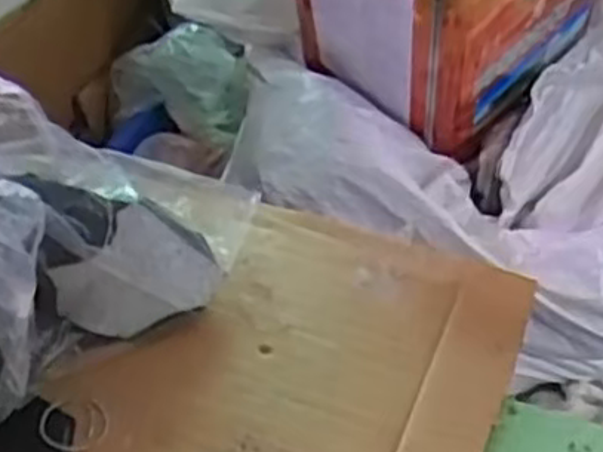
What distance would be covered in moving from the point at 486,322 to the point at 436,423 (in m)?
0.110

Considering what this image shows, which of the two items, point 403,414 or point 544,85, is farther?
point 544,85

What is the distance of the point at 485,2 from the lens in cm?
81.0

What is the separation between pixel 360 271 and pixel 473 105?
0.891 ft

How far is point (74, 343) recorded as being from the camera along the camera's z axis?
68.4cm

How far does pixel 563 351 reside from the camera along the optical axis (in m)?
0.924

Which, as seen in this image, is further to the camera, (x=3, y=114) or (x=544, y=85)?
(x=544, y=85)

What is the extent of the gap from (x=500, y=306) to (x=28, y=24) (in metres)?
0.715

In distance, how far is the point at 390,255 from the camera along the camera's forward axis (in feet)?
2.598

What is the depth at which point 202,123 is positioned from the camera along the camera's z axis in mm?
1287

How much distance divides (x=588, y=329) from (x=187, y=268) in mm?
397

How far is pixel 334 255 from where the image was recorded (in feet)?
2.599

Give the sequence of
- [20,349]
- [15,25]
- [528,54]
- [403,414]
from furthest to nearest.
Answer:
[15,25] → [528,54] → [403,414] → [20,349]

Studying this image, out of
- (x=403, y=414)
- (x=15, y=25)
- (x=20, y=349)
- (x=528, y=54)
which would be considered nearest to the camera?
(x=20, y=349)

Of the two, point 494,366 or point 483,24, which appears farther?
point 483,24

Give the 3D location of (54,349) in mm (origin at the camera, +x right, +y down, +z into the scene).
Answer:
(-184, 91, 678)

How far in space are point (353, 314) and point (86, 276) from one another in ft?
0.704

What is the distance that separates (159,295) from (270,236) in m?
0.148

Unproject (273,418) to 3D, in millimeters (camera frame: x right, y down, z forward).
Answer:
(-20, 138, 661)

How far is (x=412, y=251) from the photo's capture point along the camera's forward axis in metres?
0.804

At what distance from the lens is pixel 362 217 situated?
936mm

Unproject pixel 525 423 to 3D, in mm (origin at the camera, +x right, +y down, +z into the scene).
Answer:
(162, 143, 685)

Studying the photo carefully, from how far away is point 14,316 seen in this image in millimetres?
585
